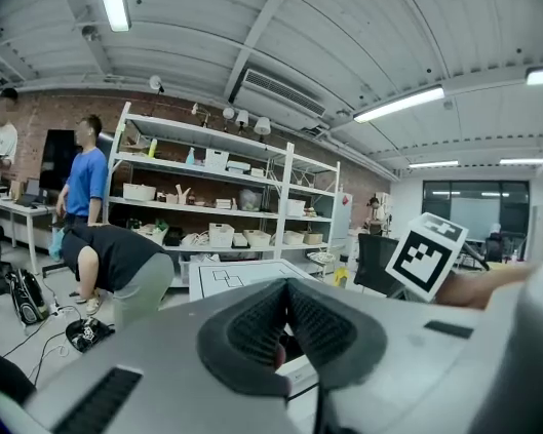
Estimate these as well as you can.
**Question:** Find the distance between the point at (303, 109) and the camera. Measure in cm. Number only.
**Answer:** 195.7

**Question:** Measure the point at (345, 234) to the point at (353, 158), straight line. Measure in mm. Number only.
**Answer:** 1808

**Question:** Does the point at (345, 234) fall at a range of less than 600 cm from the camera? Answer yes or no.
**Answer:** yes

